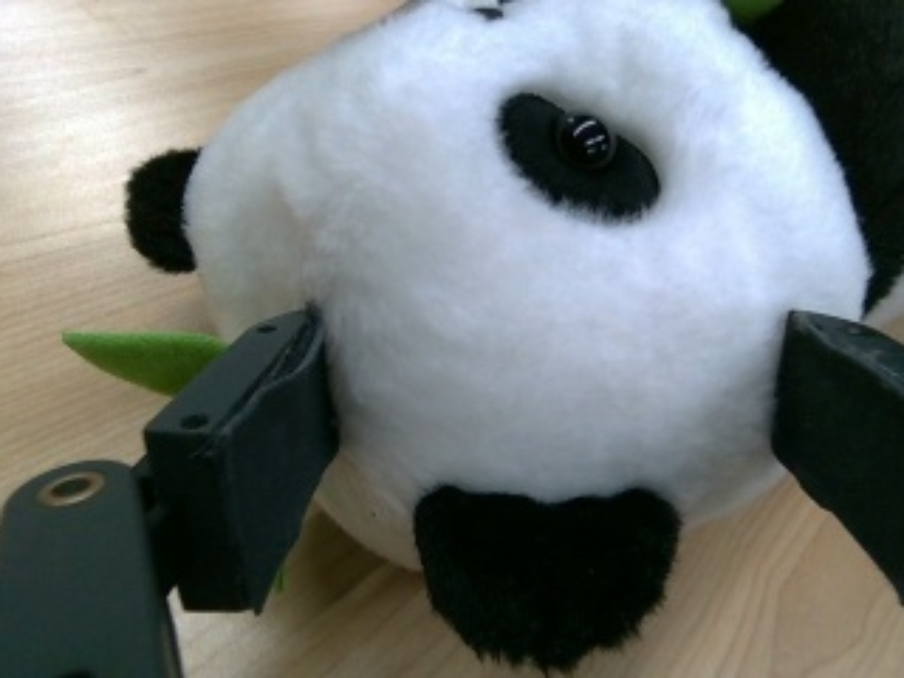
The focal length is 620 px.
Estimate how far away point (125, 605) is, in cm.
4.7
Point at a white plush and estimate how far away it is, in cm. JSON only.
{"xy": [555, 340], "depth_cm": 8.7}
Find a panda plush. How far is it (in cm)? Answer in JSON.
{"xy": [552, 187], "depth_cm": 9.7}
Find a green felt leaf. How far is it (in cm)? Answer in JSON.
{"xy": [176, 360], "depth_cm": 11.5}
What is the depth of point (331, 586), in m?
0.137
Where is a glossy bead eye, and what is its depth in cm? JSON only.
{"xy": [586, 137], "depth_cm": 10.0}
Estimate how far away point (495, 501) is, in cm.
9.8
